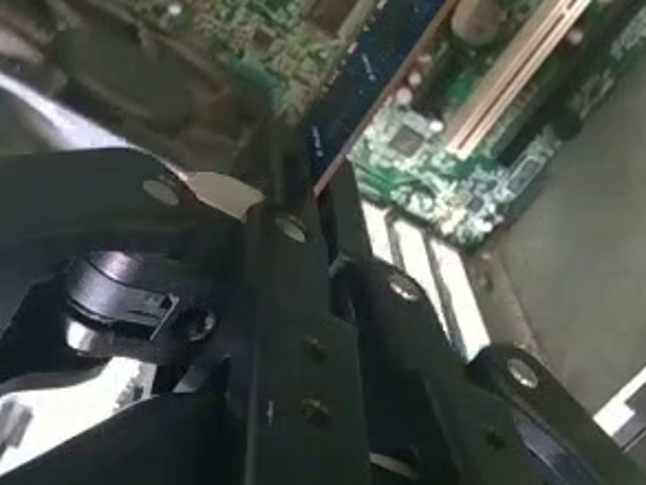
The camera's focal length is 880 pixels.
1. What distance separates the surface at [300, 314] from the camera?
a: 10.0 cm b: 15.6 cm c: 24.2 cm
a
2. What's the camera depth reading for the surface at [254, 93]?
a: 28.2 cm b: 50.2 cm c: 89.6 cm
a
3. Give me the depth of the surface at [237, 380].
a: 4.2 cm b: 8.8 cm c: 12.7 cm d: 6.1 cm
b
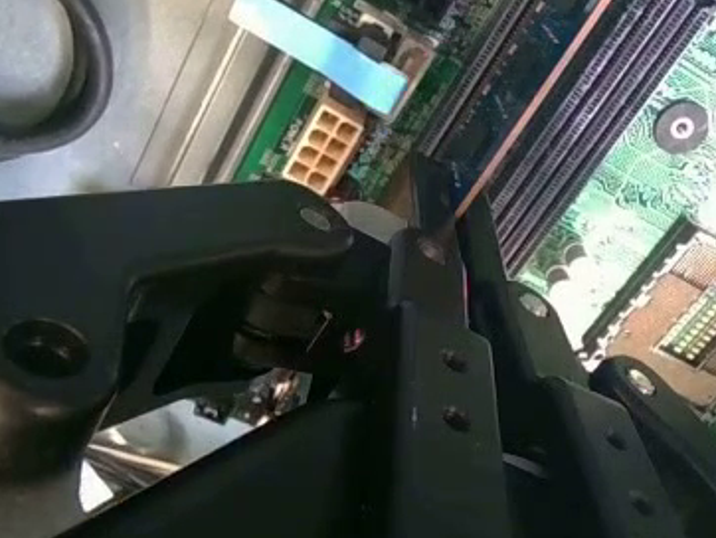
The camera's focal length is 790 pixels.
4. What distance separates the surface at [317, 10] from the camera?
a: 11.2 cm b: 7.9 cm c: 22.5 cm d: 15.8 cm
d
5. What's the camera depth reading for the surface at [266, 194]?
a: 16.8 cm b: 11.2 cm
b
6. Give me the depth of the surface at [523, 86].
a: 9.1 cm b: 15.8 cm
b
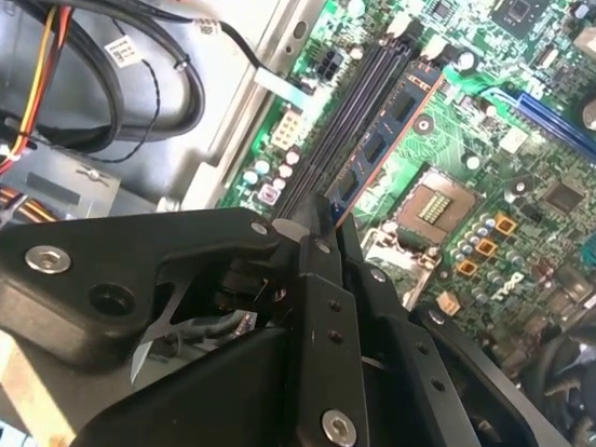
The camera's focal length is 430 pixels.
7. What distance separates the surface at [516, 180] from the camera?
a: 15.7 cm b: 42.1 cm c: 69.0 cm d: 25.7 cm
d
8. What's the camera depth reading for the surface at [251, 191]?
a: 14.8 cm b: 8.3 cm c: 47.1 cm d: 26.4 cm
d
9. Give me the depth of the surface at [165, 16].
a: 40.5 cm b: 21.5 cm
b
